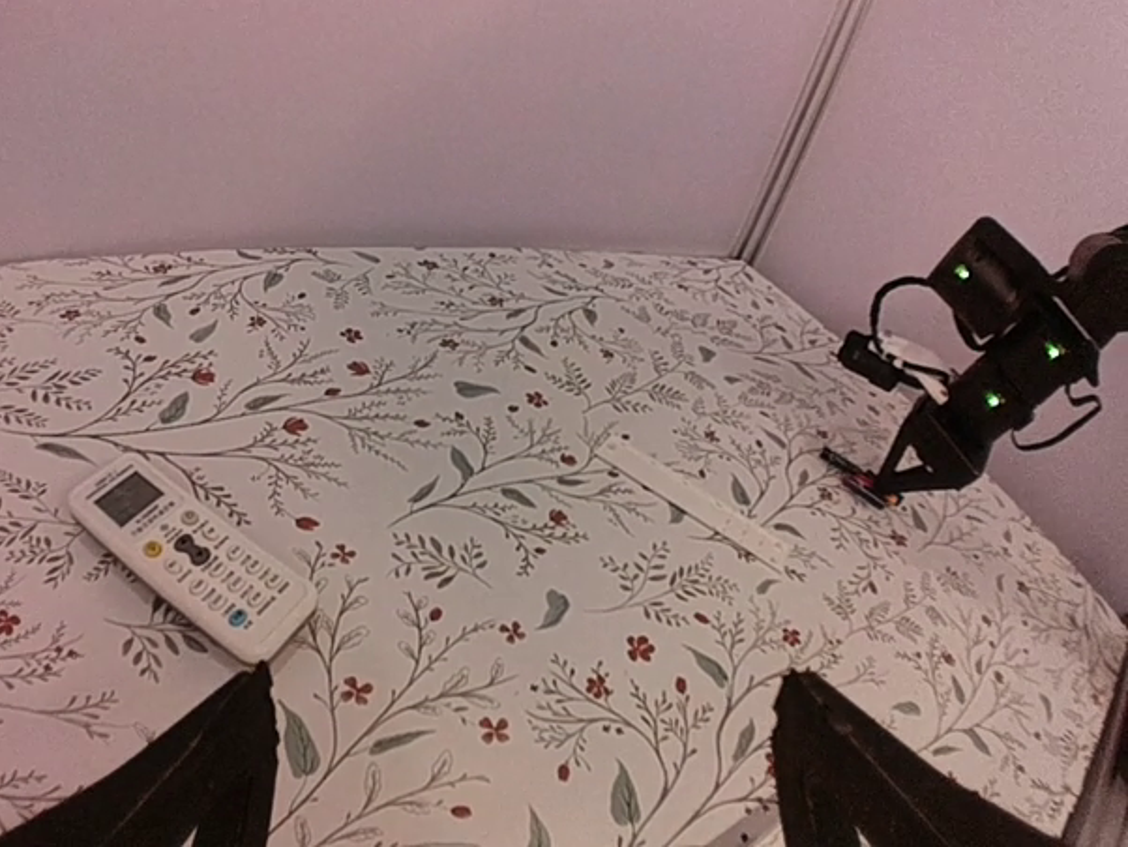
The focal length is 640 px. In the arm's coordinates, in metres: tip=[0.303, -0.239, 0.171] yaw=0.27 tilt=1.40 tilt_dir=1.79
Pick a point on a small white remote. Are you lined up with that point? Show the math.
Small white remote: at (248, 598)
Spot straight below the gripper: below the picture
Offset right in the picture ≈ -0.078 m
Offset up in the picture ≈ 0.099 m
Picture right, in the arm's axes = (cos(yaw), sin(yaw)) = (cos(0.27), sin(0.27)) = (0.964, 0.267)
Picture up, in the arm's axes = (-sin(yaw), cos(yaw)) = (-0.267, 0.964)
Move = offset right × picture right + offset up × picture up = -0.078 × (0.964, 0.267) + 0.099 × (-0.267, 0.964) = (-0.102, 0.075) m
Goal = tip + move = (0.303, -0.239) + (-0.102, 0.075) = (0.201, -0.164) m
Length of the move = √((-0.102)² + 0.075²) = 0.127 m
Lined up (within 0.02 m)? 0.127 ≥ 0.02, so no
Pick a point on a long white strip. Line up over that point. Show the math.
Long white strip: at (651, 473)
Spot straight below the gripper: below the picture
Offset right in the picture ≈ 0.139 m
Offset up in the picture ≈ 0.265 m
Picture right, in the arm's axes = (cos(yaw), sin(yaw)) = (cos(0.27), sin(0.27)) = (0.964, 0.267)
Picture up, in the arm's axes = (-sin(yaw), cos(yaw)) = (-0.267, 0.964)
Move = offset right × picture right + offset up × picture up = 0.139 × (0.964, 0.267) + 0.265 × (-0.267, 0.964) = (0.063, 0.293) m
Goal = tip + move = (0.303, -0.239) + (0.063, 0.293) = (0.366, 0.054) m
Length of the move = √(0.063² + 0.293²) = 0.300 m
Lined up before the move (within 0.02 m)? 0.300 ≥ 0.02, so no
